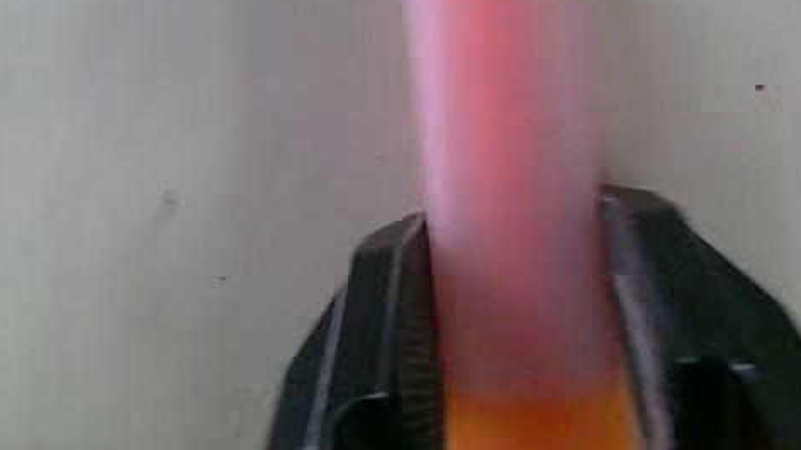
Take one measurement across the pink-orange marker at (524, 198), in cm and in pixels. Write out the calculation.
True size ~ 2.4 cm
Edges: (429, 206), (598, 192)
Size in the image = sqrt((598 - 429)**2 + (206 - 192)**2) = 170 px
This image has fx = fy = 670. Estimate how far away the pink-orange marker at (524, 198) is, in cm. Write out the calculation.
Distance from the camera = focal length * true size / size in the image = 670 * 2.4 / 170 = 9.5 cm
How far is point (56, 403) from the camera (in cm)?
10.3
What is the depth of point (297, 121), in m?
0.104
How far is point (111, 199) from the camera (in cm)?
10.7
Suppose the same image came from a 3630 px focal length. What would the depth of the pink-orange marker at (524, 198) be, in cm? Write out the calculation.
Distance from the camera = focal length * true size / size in the image = 3630 * 2.4 / 170 = 51.2 cm
